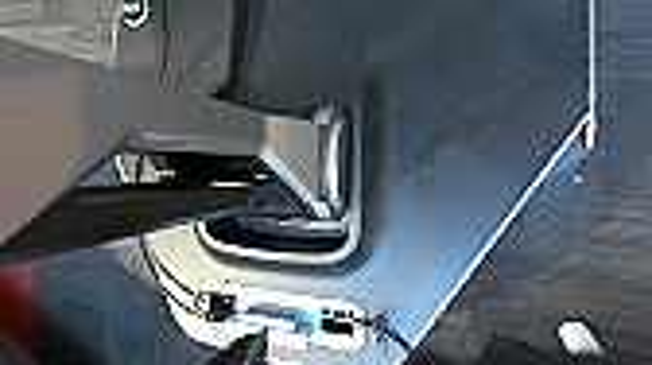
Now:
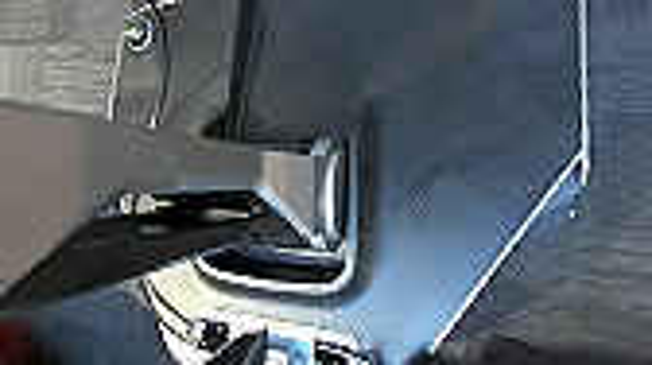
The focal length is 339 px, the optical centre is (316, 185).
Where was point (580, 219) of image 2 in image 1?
[584, 187]
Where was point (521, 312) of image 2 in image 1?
[524, 282]
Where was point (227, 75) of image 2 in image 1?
[226, 48]
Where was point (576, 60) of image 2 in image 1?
[584, 17]
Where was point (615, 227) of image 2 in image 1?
[619, 196]
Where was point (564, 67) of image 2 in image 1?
[571, 26]
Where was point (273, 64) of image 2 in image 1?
[273, 35]
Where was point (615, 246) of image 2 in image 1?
[619, 215]
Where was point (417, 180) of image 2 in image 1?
[421, 148]
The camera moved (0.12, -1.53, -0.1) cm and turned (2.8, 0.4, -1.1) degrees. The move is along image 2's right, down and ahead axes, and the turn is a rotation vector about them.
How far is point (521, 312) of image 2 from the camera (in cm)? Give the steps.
Match in image 1: (524, 282)
Lens distortion: small
Without the rotation = (524, 282) rotated by (-2.8, -0.4, 1.1) degrees = (522, 304)
Parallax in y = 304 - 312 = -8 px, too small to triangulate
Depth by eye ≈ 61.8 cm
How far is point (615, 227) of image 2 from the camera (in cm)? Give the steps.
Match in image 1: (619, 196)
Lens distortion: small
Without the rotation = (619, 196) rotated by (-2.8, -0.4, 1.1) degrees = (615, 218)
Parallax in y = 218 - 227 = -9 px, too small to triangulate
Depth by eye ≈ 58.1 cm
